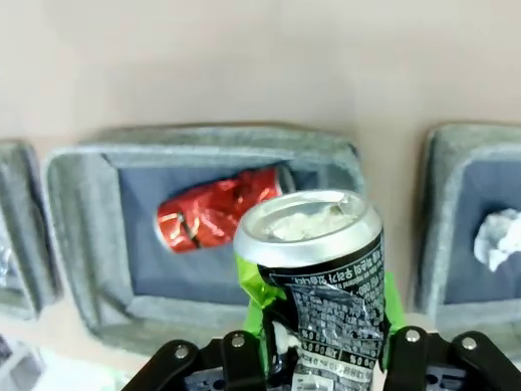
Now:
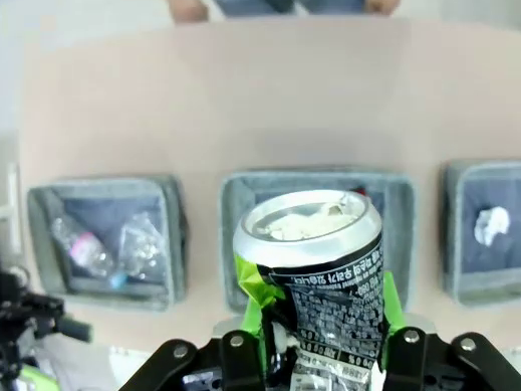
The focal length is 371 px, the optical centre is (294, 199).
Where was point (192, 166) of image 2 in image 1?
[43, 127]
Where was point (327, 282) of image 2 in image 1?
moved
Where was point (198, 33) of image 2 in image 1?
out of view
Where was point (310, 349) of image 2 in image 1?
moved
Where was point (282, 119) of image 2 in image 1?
[152, 47]
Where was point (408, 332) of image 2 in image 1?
on the gripper
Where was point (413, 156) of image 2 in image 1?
[374, 109]
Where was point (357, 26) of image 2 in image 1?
out of view
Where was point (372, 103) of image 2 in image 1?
[303, 13]
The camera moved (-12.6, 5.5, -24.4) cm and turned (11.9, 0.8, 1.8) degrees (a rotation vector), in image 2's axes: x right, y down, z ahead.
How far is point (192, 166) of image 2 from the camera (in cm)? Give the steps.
Same point in image 1: (43, 127)
Lens distortion: too large to triangulate
Estimated depth ≈ 60.0 cm
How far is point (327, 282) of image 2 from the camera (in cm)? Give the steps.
Same point in image 1: it moved, so can't triangulate
Estimated depth ≈ 10.6 cm
